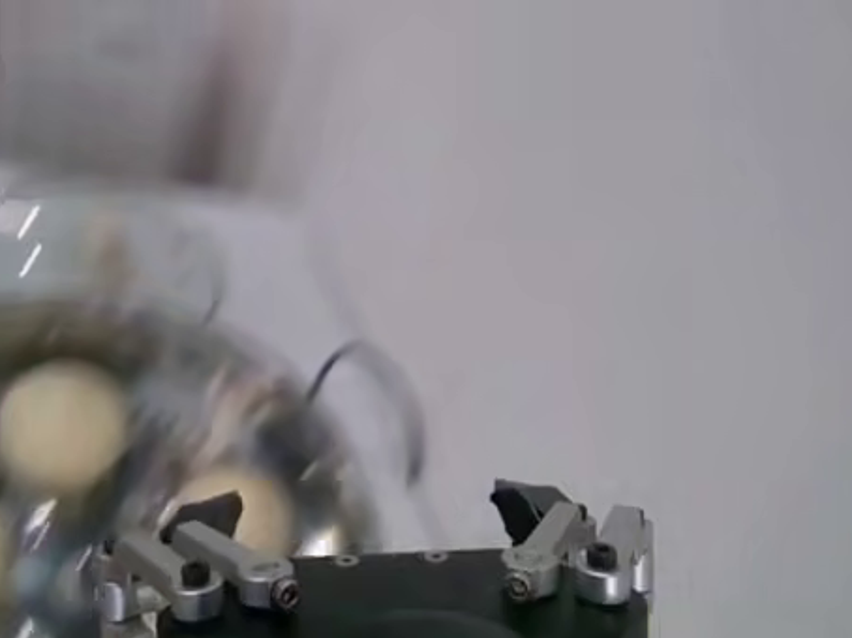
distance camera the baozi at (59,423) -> 36.4cm.
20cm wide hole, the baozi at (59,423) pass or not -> Yes.
